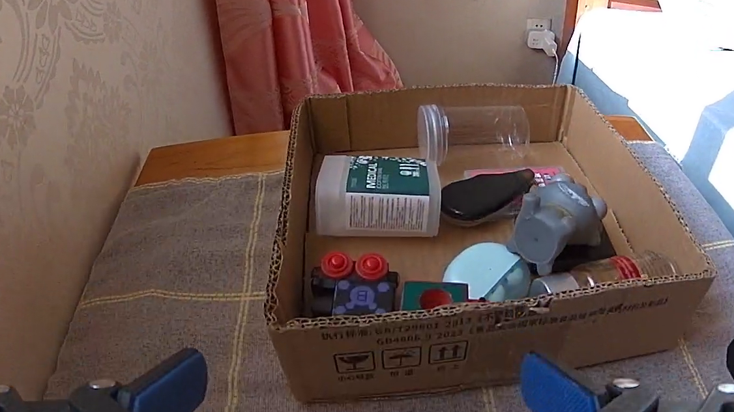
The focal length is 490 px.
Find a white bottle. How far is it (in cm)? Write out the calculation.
Position in the image: (364, 193)
Edge pixels: (315, 195), (440, 196)
Size in the image = sqrt((440 - 315)**2 + (196 - 195)**2) = 125 px
Actual size ~ 8.1 cm
Distance from the camera = focal length * actual size / size in the image = 490 * 8.1 / 125 = 31.8 cm
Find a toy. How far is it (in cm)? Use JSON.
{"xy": [559, 214], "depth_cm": 27.8}
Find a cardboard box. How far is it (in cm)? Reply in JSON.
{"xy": [458, 346], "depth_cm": 24.0}
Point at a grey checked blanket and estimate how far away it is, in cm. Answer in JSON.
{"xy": [179, 269], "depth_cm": 35.2}
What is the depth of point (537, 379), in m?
0.121
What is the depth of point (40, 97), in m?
0.303
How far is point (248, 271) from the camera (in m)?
0.354
